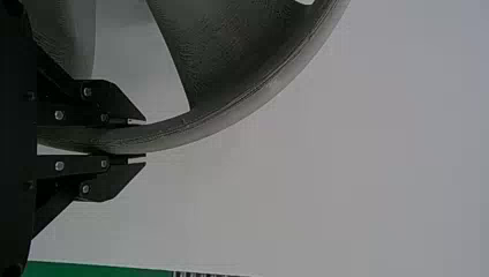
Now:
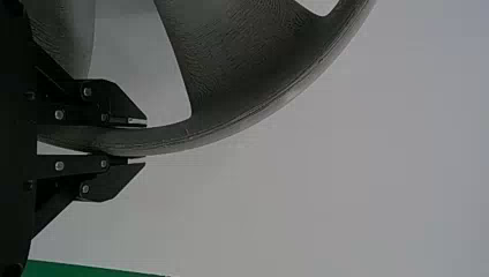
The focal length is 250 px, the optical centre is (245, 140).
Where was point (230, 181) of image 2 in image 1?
[227, 177]
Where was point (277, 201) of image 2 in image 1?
[273, 195]
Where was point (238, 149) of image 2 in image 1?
[234, 146]
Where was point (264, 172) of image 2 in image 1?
[259, 167]
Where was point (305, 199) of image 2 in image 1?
[299, 191]
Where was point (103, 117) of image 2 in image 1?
on the gripper
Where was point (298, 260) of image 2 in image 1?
[295, 251]
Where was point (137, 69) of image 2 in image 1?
[138, 75]
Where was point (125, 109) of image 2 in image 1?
on the gripper
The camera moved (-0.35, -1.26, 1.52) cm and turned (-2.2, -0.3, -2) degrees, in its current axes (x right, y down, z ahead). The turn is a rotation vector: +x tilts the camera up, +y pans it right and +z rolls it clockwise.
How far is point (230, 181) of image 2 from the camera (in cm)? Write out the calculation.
Match in image 1: (227, 177)
Lens distortion: small
Corrected for the turn = (227, 177) rotated by (2.2, 0.3, 2) degrees = (227, 167)
Shift in y = 167 − 181 = -14 px
Pixels from centre = 167 − 140 = 27 px
Depth = (focal length × move down − pixels from centre × move ahead) / shift = (250 × (-1.26) − 27 × 1.52) / (-14) = (-315 − 41.04) / (-14) = -356.04 / (-14) = 25.4 cm
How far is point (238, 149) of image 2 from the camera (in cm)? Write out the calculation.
Match in image 1: (234, 146)
Lens distortion: small
Corrected for the turn = (234, 146) rotated by (2.2, 0.3, 2) degrees = (235, 136)
Shift in y = 136 − 149 = -13 px
Pixels from centre = 136 − 140 = -4 px
Depth = (focal length × move down − pixels from centre × move ahead) / shift = (250 × (-1.26) − (-4) × 1.52) / (-13) = (-315 − (-6.08)) / (-13) = -308.92 / (-13) = 23.8 cm
